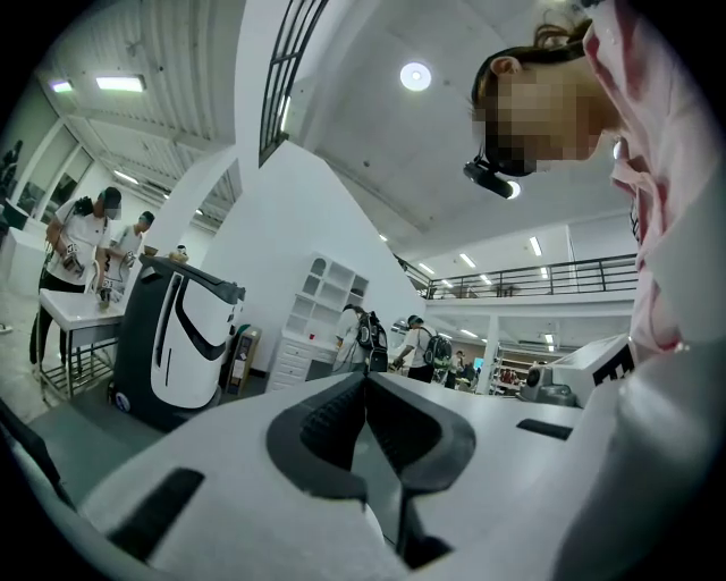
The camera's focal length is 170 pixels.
The spot at pixel (x=277, y=144) lies at roughly 232 cm from the camera.
For the spot at pixel (x=474, y=253) versus the spot at pixel (x=404, y=156), closer to the camera is the spot at pixel (x=404, y=156).
In this image, the depth of the spot at pixel (x=390, y=327) is roughly 301 cm.
